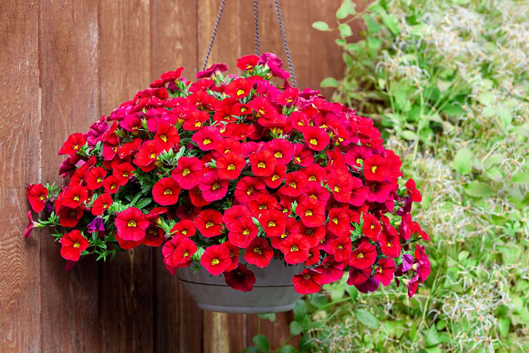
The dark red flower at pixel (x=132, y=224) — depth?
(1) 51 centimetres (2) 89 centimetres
2

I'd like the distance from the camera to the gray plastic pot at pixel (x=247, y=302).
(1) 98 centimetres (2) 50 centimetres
1

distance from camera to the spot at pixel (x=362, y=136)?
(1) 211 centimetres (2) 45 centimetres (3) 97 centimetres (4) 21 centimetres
3

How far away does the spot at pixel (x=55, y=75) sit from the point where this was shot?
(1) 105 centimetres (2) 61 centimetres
1

